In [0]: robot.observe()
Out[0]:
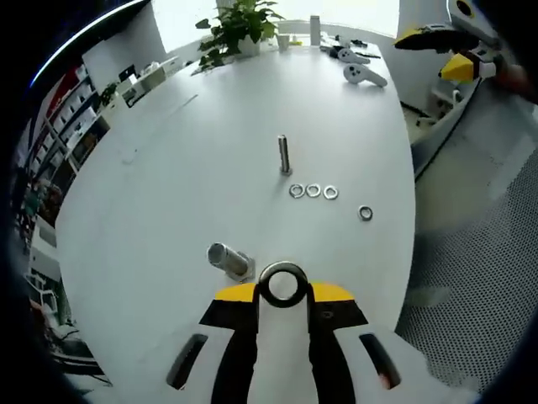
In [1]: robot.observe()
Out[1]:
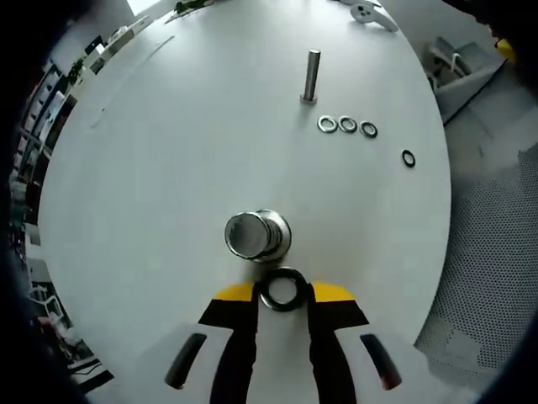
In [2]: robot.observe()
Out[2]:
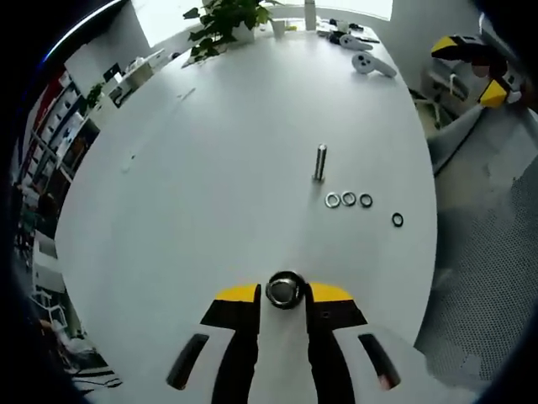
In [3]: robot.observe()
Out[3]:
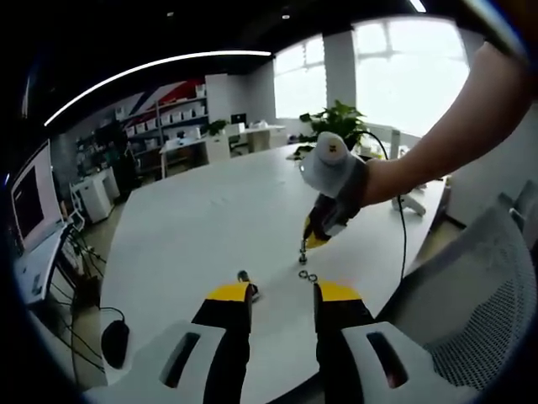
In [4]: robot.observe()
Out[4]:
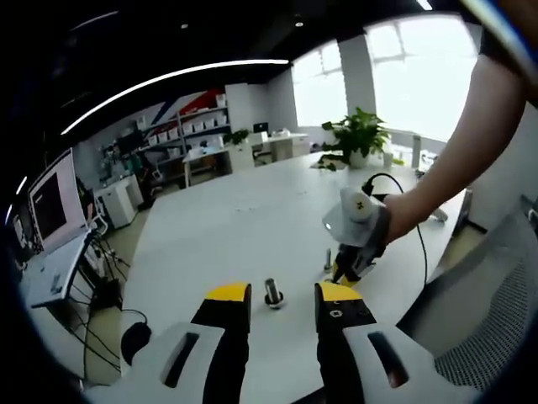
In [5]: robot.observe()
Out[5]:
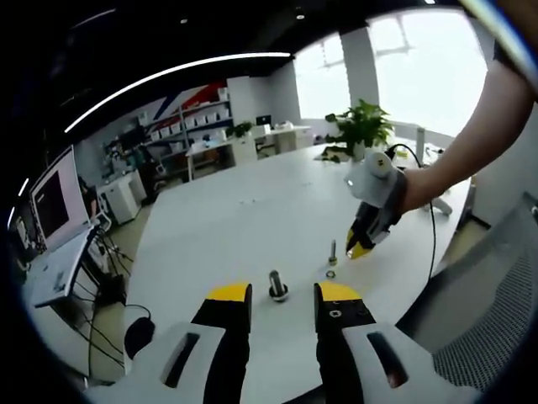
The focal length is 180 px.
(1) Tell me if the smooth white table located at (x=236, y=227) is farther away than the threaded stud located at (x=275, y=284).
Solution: Yes
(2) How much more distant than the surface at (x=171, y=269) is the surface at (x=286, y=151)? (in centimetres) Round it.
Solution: 346 centimeters
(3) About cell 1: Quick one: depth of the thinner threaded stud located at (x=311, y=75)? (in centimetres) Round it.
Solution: 12 centimeters
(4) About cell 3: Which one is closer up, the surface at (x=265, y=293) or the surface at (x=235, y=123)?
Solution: The surface at (x=265, y=293)
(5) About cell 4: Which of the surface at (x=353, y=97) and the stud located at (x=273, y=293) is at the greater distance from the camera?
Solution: The surface at (x=353, y=97)
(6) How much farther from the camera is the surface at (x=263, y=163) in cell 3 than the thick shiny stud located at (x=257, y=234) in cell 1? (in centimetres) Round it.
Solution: 97 centimeters
